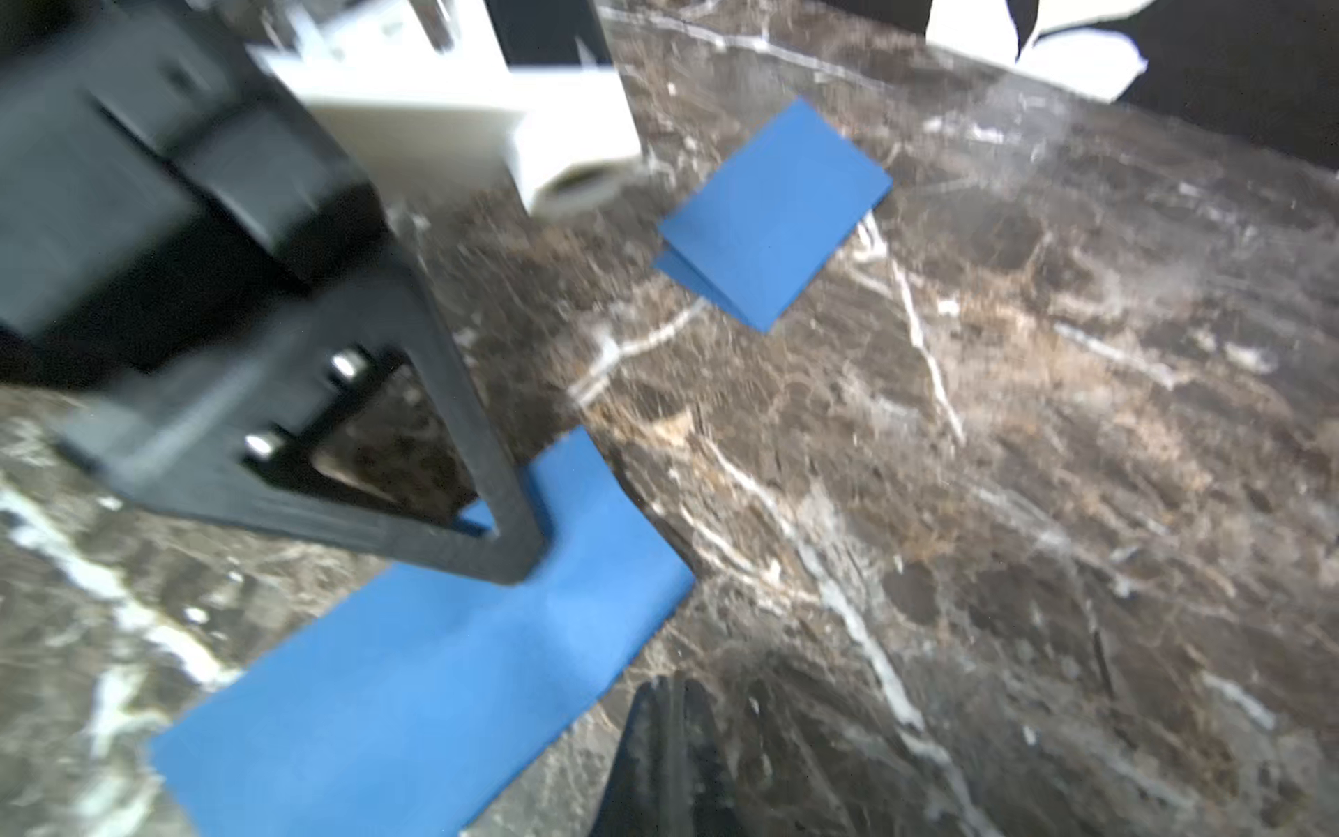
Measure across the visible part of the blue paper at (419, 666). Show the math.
Actual size ≈ 5.9 cm
Edge pixels: (362, 589), (506, 785)
Size in pixels = √((506 - 362)² + (785 - 589)²) = 243 px
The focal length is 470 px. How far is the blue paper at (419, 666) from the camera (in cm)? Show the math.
Depth = focal length · actual size / size in pixels = 470 · 5.9 / 243 = 11.4 cm
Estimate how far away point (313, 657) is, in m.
0.118
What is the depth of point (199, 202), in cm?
6.7
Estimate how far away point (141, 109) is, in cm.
6.3
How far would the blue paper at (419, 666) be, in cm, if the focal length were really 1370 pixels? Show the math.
Depth = focal length · actual size / size in pixels = 1370 · 5.9 / 243 = 33.3 cm
